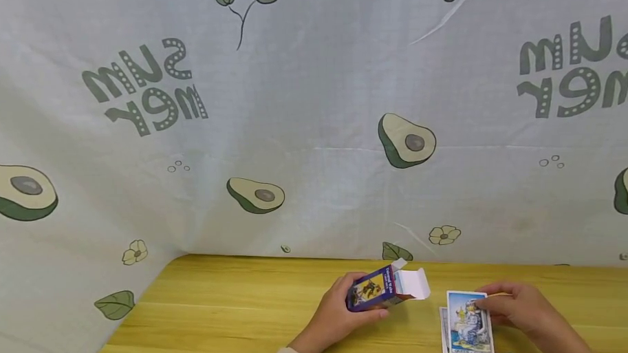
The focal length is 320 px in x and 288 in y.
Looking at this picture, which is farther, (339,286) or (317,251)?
(317,251)

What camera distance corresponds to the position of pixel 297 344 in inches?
17.43

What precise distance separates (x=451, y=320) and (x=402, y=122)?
0.342 m

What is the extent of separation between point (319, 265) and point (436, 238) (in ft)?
0.789

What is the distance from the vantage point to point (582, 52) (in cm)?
39.7

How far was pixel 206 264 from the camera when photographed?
2.192 ft

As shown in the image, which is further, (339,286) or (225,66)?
(339,286)

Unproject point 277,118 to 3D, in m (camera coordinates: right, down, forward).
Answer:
(-0.054, -0.095, 0.486)

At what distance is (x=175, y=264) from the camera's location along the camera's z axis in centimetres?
67.5

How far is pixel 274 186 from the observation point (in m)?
0.564

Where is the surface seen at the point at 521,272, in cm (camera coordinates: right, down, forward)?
(38.4, 19.7, 56.6)

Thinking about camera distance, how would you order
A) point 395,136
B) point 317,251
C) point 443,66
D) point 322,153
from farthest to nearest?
1. point 317,251
2. point 322,153
3. point 395,136
4. point 443,66

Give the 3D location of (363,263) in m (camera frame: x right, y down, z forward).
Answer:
(0.101, 0.198, 0.640)

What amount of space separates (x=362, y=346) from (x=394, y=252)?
0.211m

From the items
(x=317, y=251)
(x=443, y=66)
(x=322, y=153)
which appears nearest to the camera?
(x=443, y=66)

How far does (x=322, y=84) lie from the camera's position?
0.466 m

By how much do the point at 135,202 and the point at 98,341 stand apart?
0.834ft

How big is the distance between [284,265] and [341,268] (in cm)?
11.7

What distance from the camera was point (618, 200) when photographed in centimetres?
48.3

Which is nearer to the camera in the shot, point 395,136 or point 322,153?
point 395,136

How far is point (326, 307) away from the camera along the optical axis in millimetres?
485

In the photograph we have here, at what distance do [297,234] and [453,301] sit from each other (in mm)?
305

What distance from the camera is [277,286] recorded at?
601 millimetres
